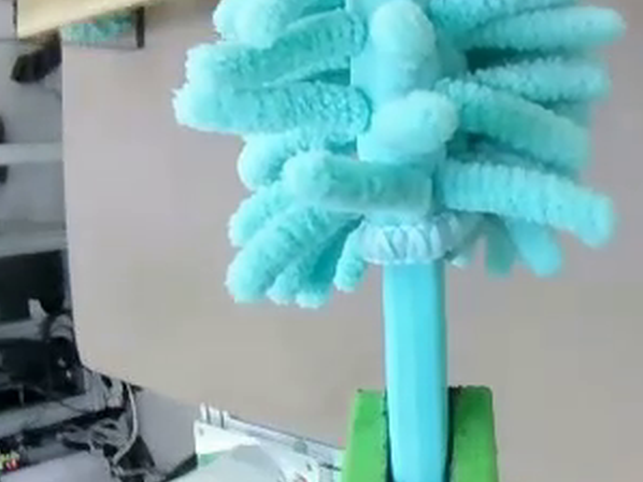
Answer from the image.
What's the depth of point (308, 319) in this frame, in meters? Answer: 0.736 m.
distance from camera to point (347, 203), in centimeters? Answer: 10.5 cm.
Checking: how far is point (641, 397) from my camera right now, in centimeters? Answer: 52.6 cm.
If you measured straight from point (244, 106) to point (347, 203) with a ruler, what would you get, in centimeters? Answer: 2.2 cm.
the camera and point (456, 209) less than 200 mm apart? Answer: Yes.
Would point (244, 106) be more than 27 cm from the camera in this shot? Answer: No.
